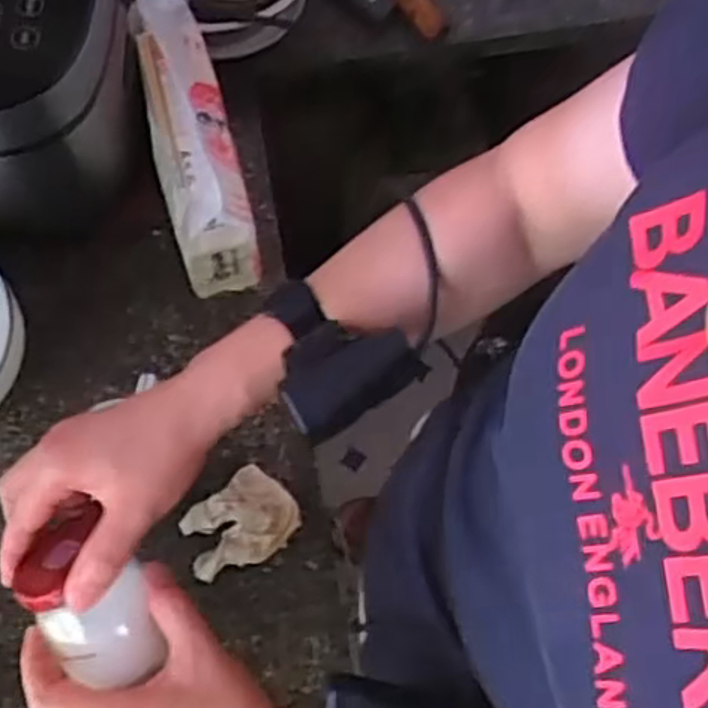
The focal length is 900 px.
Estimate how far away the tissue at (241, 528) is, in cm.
72.8
